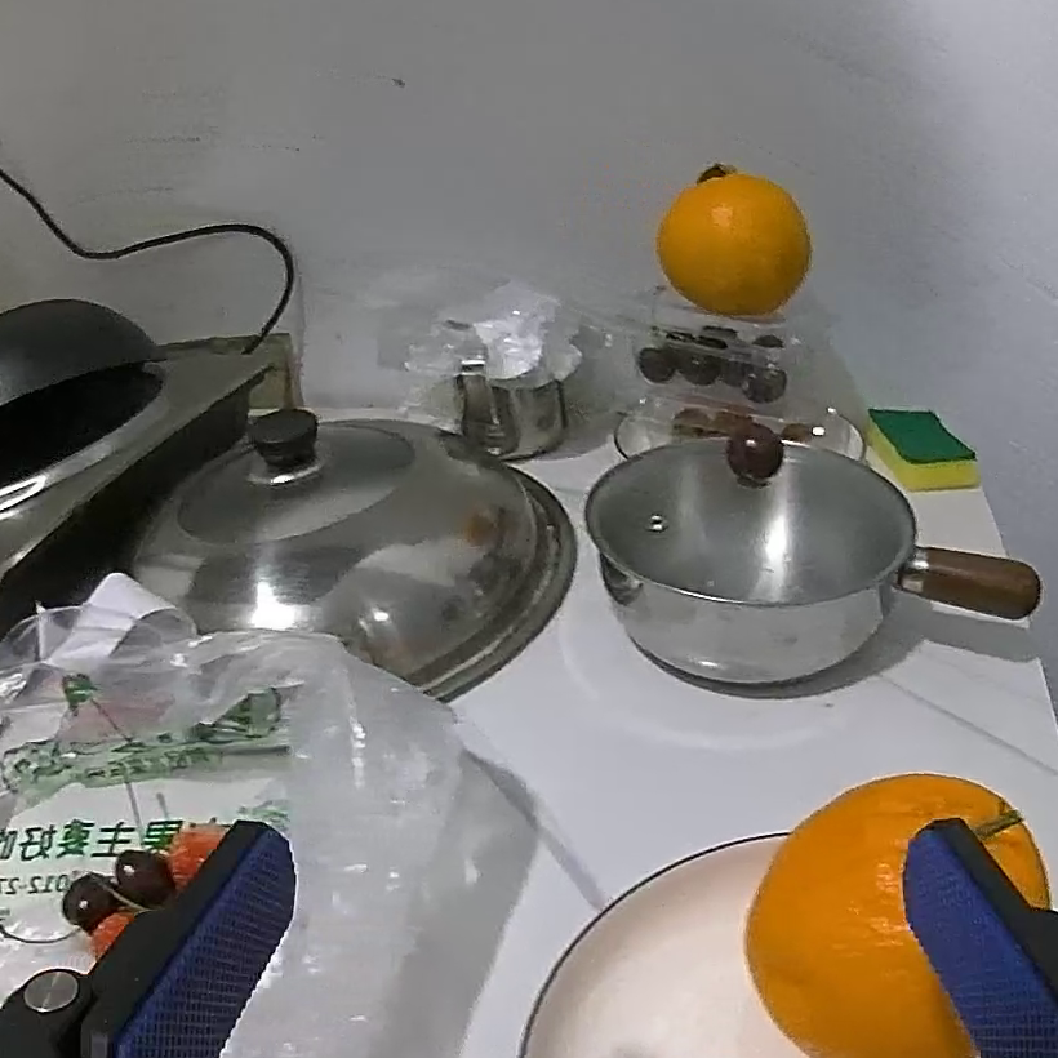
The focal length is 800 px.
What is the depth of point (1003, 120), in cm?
45.4
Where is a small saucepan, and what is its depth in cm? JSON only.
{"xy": [755, 561], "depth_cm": 42.6}
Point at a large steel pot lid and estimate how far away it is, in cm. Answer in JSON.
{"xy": [383, 538], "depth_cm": 41.5}
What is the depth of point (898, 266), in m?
0.544
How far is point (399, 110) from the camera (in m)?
0.557
